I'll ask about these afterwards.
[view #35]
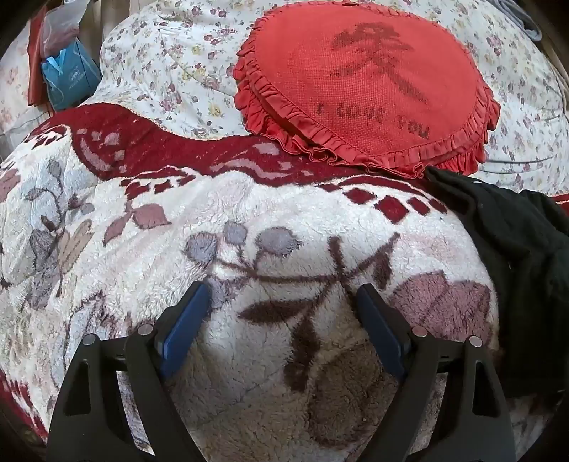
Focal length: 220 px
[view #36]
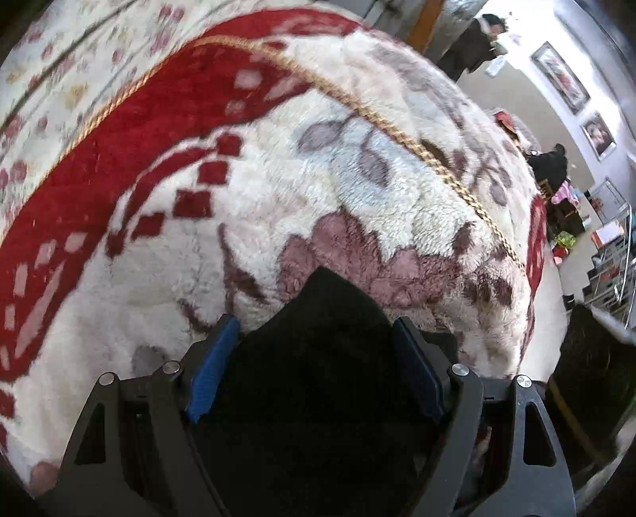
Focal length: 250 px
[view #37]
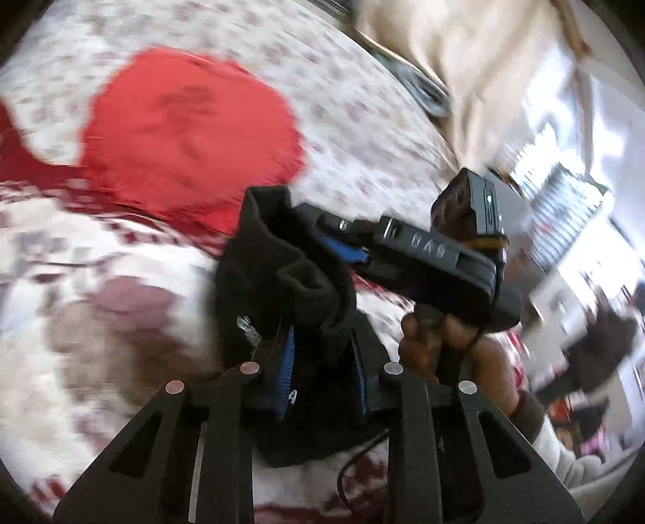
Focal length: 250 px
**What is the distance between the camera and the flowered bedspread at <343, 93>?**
about 52.4 cm

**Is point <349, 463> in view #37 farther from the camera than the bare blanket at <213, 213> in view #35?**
yep

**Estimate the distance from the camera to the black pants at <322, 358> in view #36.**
about 11.3 cm

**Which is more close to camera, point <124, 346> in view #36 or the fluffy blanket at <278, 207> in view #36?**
point <124, 346> in view #36

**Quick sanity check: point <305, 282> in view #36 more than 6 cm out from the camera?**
yep

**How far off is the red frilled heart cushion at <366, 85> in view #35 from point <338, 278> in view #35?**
about 21.2 cm

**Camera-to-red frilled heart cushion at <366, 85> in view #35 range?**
about 19.1 cm

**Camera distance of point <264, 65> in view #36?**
about 15.4 cm

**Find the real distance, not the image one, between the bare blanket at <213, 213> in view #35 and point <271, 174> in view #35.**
about 7.5 cm

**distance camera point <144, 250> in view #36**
about 12.1 cm

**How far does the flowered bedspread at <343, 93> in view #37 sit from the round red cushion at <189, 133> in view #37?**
about 41.8 cm

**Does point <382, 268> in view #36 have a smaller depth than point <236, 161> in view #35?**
yep

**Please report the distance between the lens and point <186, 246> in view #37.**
about 30.1 cm

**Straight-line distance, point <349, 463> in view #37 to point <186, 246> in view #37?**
about 33.5 cm

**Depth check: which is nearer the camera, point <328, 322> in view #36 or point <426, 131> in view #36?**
point <328, 322> in view #36

